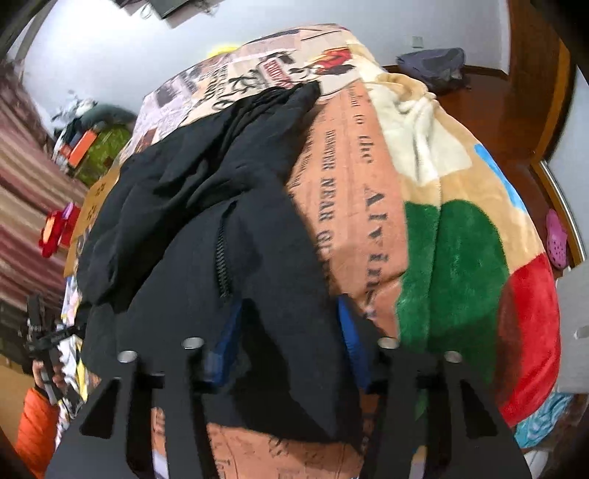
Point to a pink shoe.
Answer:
[557, 240]

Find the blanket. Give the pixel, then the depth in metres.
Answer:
(368, 206), 0.122 metres

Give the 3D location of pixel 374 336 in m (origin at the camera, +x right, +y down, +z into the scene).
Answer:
(0.034, 0.036, 0.080)

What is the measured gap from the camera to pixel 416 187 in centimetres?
12.8

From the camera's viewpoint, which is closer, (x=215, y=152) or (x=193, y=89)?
(x=215, y=152)

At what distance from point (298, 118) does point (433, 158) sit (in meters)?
0.138

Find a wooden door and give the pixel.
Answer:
[533,66]

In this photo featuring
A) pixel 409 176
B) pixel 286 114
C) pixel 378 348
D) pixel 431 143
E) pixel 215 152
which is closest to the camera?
pixel 378 348

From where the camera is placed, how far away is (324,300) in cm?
10.3

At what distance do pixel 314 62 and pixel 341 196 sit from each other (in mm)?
490

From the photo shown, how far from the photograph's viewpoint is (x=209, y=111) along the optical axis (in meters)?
0.360

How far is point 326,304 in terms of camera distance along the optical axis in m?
0.102

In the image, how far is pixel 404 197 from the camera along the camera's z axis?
12.2cm

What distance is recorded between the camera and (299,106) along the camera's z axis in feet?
0.726

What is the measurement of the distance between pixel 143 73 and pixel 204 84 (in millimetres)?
1125

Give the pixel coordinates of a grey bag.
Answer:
(434,66)

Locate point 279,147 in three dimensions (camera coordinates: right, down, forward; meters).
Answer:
(-0.008, -0.087, 0.193)

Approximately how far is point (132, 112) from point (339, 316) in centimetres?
199.2

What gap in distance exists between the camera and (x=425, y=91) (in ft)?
0.724

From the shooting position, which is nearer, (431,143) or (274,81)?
(431,143)

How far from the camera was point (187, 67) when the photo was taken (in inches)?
41.18
